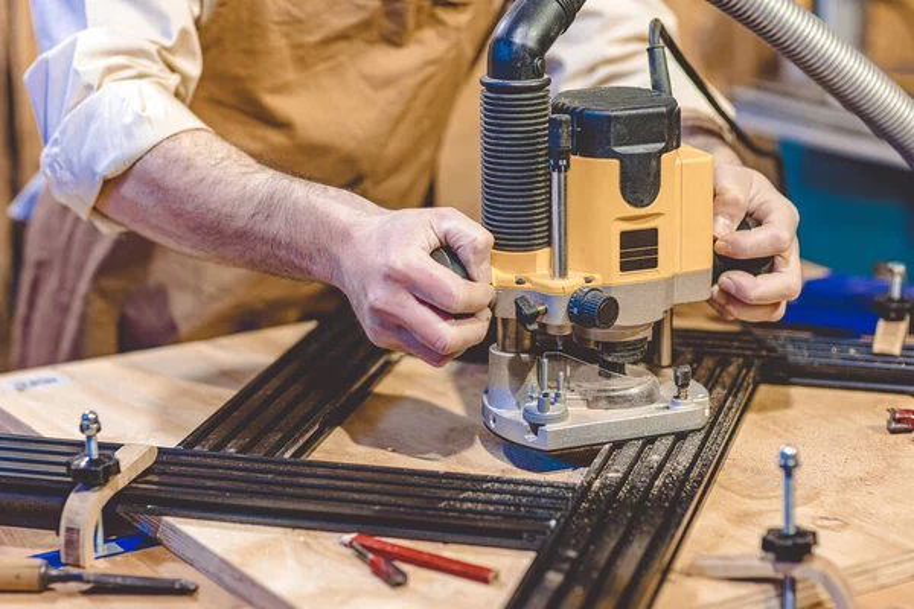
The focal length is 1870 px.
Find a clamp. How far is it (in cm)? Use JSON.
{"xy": [95, 491], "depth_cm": 122.8}
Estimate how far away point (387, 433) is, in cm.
139.0
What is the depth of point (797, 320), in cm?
163.7
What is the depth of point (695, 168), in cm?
127.2
